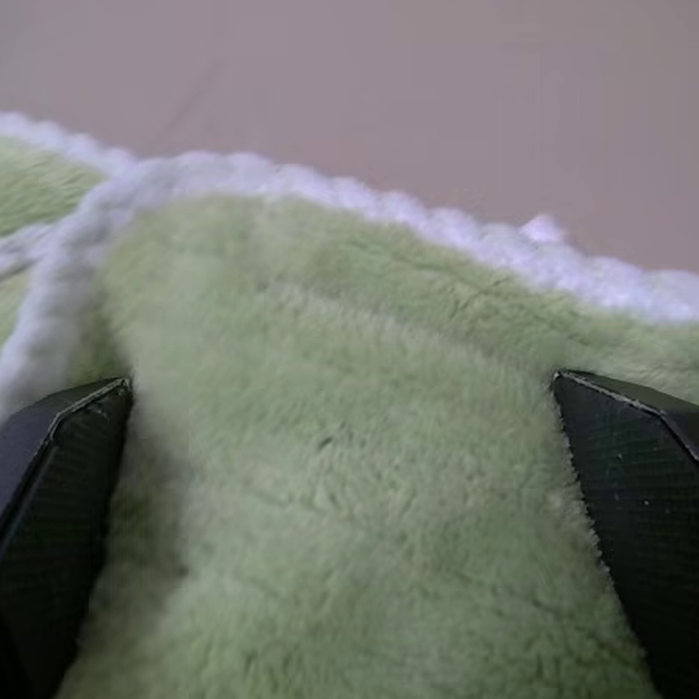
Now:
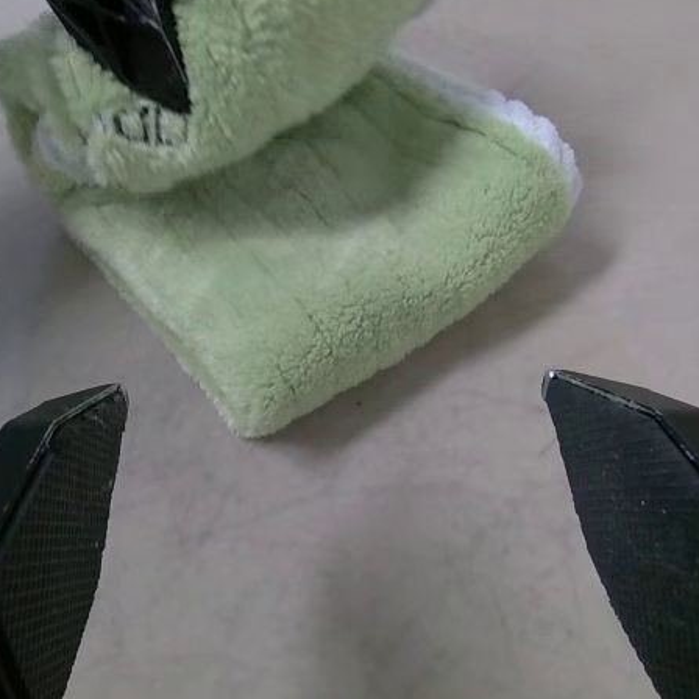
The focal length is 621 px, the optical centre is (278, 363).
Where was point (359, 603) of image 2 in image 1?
out of view
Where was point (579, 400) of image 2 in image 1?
on the gripper
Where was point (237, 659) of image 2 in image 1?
out of view
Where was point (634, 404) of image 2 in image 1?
on the gripper
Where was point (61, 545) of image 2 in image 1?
on the gripper
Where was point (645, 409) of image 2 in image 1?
on the gripper
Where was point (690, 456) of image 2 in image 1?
on the gripper
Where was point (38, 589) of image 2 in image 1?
on the gripper
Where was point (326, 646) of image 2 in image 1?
out of view
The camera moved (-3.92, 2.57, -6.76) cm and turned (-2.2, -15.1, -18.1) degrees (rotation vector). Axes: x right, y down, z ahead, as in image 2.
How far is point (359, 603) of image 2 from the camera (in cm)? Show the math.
Same point in image 1: out of view, so can't triangulate
Depth by eye ≈ 14.0 cm
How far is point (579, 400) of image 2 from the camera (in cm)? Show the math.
Same point in image 1: it moves with the camera, so can't triangulate
Depth by eye ≈ 9.2 cm
